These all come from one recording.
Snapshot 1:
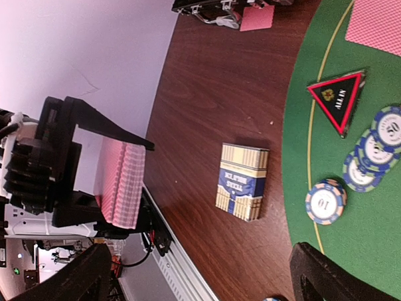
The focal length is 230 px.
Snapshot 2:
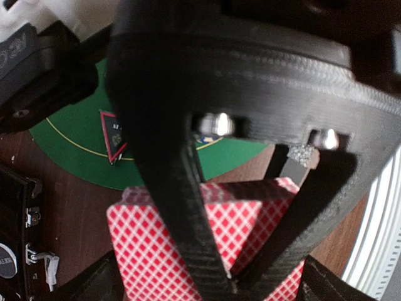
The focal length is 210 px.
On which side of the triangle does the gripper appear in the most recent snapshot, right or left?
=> right
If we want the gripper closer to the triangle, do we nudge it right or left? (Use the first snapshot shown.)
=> right
